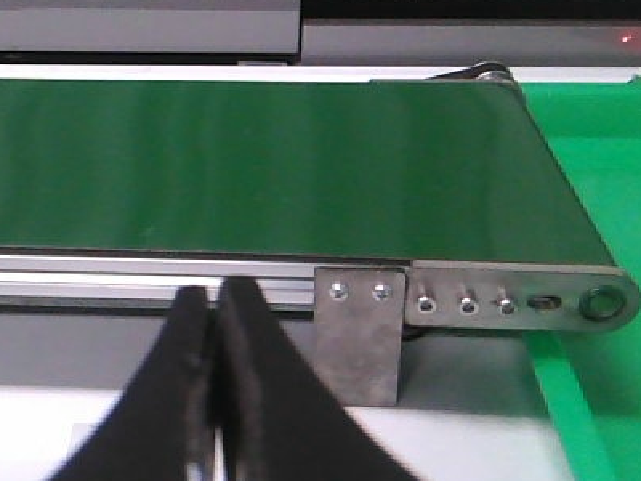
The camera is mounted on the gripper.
how far sideways is the green tray at <636, 393> from the tool tip
Answer:
6.5 inches right
Along the approach direction, how far is the green tray at <636, 393> past the fingertips?
Answer:
6.0 inches
The green tray at <636, 393>: how far above or below the gripper axis, as the wrist camera sees it?
Answer:
5.3 inches down
